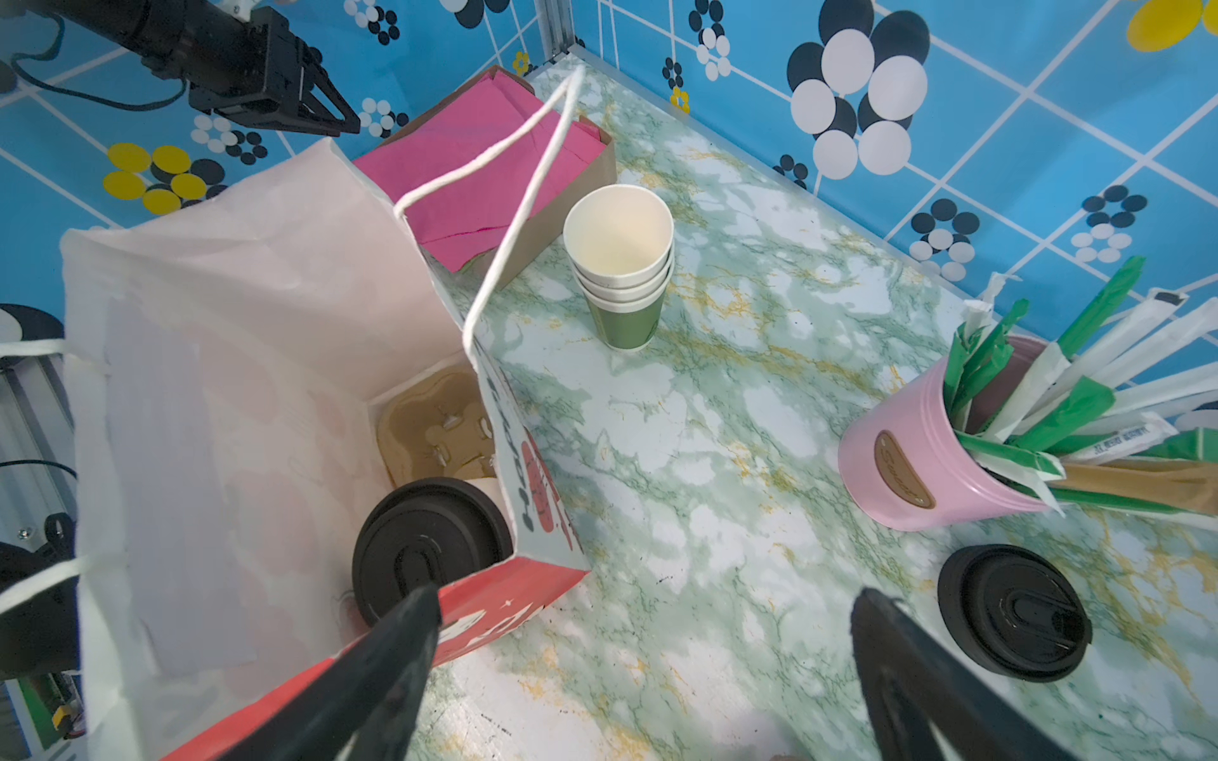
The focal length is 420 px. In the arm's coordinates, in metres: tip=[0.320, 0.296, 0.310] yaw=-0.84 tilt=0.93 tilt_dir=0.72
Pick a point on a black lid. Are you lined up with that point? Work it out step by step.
Black lid: pixel (1012, 611)
Spot straight below the gripper: (624, 604)
Offset right in the image ≈ 0.293 m
Offset up in the image ≈ -0.002 m
Image right, in the arm's axes = (cos(yaw), sin(yaw)) = (cos(-0.84), sin(-0.84)) = (0.667, -0.745)
Image up, in the arm's axes = (-sin(yaw), cos(yaw)) = (0.745, 0.667)
Move = offset right × image right + offset up × image up = 0.293 × (0.667, -0.745) + (-0.002) × (0.745, 0.667) = (0.194, -0.220) m
New position = tip + move = (0.320, 0.296) + (0.194, -0.220) = (0.514, 0.076) m
Distance to move = √(0.194² + (-0.220)²) = 0.293 m
Lined up (within 0.02 m)? 0.293 ≥ 0.02, so no
